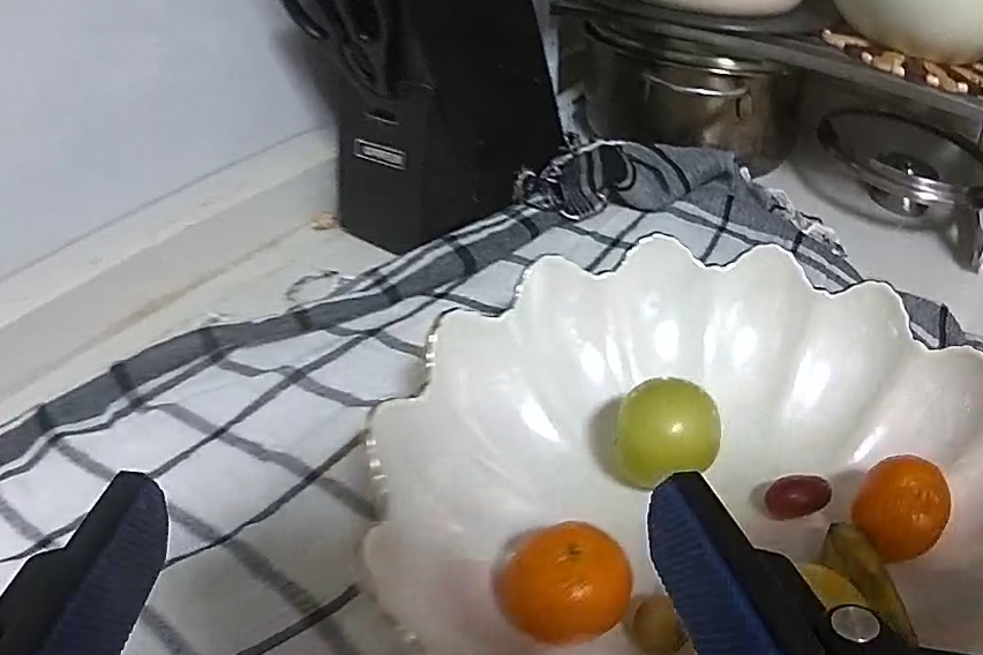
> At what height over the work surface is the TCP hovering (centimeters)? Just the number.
16.0
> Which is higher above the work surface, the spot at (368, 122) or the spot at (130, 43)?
spot at (130, 43)
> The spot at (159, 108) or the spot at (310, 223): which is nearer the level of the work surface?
spot at (310, 223)
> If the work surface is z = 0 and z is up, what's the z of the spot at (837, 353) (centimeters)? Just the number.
4.0
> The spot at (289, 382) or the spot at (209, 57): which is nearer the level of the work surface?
spot at (289, 382)
